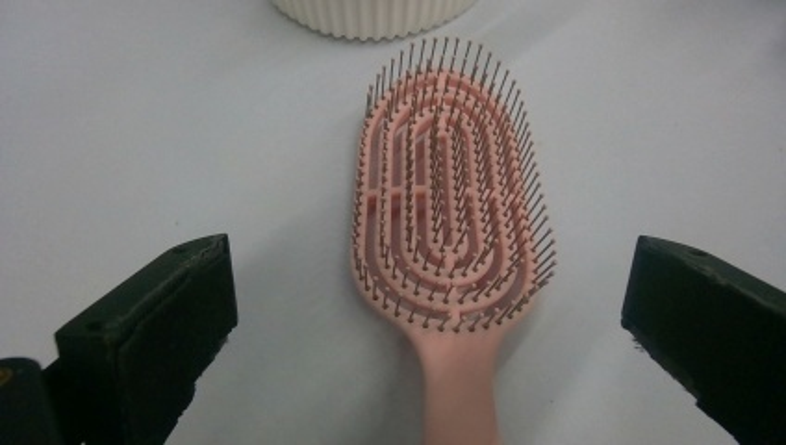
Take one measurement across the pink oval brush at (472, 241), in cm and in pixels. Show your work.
True size ≈ 8.2 cm
Endpoints: (353, 241), (553, 241)
Size in the image = 553 − 353 = 200 px
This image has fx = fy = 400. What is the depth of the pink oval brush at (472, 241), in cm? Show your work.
Distance from the camera = focal length × true size / size in the image = 400 × 8.2 / 200 = 16.4 cm
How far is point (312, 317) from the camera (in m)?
0.15
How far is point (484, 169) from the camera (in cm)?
17.1
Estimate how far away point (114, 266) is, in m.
0.16
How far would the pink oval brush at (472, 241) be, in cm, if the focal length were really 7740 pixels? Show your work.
Distance from the camera = focal length × true size / size in the image = 7740 × 8.2 / 200 = 317.3 cm
